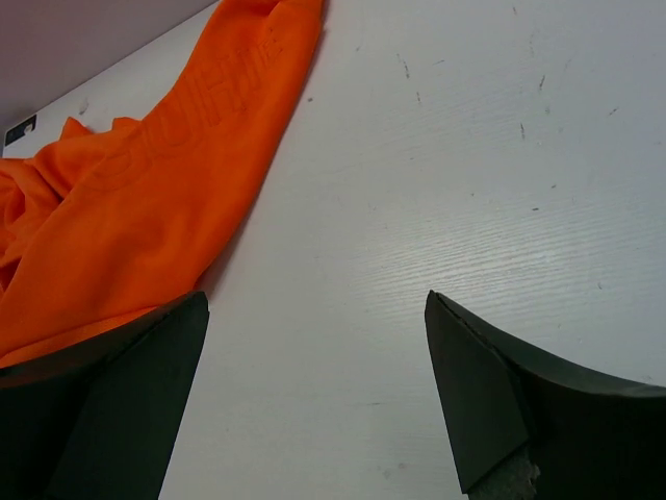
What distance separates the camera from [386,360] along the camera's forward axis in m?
0.356

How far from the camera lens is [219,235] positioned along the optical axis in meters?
0.454

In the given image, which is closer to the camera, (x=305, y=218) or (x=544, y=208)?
(x=544, y=208)

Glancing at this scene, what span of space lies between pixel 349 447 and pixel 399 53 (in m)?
0.380

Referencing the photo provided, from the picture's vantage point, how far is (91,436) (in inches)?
3.07

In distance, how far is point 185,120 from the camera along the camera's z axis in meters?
0.506

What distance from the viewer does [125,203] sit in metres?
0.485

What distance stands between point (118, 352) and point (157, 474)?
0.043 meters

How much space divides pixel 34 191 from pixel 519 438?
0.725m

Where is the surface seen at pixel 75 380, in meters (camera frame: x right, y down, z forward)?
(-0.047, 0.023, 0.073)

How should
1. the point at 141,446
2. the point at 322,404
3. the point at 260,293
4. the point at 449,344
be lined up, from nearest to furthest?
1. the point at 141,446
2. the point at 449,344
3. the point at 322,404
4. the point at 260,293

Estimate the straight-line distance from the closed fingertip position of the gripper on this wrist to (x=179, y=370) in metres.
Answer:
0.052

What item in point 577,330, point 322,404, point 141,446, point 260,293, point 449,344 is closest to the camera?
point 141,446

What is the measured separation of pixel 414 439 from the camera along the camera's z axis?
0.332 meters

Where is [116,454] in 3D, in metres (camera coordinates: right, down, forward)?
(-0.047, 0.043, 0.087)

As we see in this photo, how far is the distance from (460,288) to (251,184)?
251 mm

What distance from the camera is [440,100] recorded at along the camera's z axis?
37.9 cm

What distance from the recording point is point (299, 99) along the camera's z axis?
46.3cm

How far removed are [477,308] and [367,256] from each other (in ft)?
0.357

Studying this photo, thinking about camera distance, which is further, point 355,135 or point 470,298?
point 355,135

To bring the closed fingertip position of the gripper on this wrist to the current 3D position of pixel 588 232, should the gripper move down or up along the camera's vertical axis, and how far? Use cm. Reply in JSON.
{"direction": "up", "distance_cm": 3.4}

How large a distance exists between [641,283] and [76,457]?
33.2cm

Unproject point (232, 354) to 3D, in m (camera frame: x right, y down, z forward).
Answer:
(-0.108, 0.106, 0.437)

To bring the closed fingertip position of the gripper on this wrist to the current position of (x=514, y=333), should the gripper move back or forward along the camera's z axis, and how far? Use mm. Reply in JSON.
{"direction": "forward", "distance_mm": 163}

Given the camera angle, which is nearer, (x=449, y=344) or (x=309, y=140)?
(x=449, y=344)

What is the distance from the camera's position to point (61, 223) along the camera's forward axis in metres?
0.482

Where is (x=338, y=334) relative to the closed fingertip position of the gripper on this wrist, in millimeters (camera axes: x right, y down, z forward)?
(11, 57, 233)
